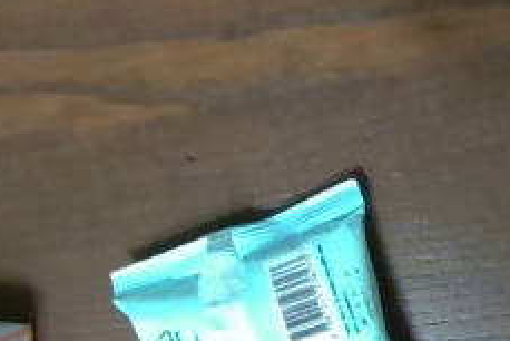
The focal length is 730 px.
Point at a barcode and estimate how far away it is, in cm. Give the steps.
Position in the image: (292, 273)
Edge pixels: (287, 260), (310, 334)
Span in pixels = sqrt((310 - 287)**2 + (334 - 260)**2) = 77 px
Real span ~ 2.3 cm
Distance = focal length * real span / span in pixels = 730 * 2.3 / 77 = 21.8 cm
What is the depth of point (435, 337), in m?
0.221
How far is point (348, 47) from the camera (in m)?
0.218
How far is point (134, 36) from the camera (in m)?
0.234
